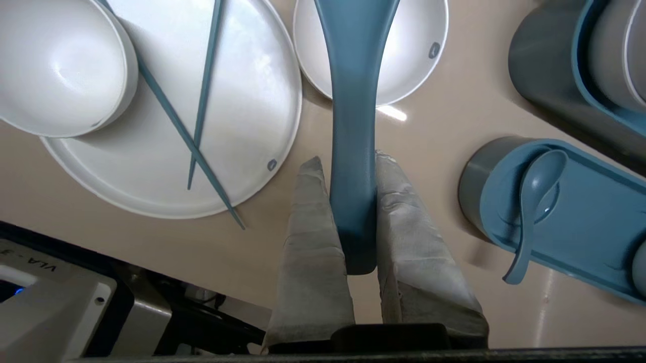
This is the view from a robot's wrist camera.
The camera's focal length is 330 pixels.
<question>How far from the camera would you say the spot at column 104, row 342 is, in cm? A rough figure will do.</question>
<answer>Approx. 42 cm</answer>
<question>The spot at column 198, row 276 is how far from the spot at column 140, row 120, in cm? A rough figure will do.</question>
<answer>Approx. 18 cm</answer>
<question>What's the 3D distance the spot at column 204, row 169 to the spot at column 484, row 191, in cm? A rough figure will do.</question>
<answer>Approx. 27 cm</answer>
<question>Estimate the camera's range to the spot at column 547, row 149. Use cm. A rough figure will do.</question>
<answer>Approx. 33 cm</answer>
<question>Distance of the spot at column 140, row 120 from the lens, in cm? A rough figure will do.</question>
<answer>Approx. 31 cm</answer>
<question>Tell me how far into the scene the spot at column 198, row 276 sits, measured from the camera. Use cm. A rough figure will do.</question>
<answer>Approx. 36 cm</answer>
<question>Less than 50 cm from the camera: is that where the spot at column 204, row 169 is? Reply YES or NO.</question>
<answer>YES</answer>
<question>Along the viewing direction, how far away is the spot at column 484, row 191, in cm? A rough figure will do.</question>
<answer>Approx. 31 cm</answer>
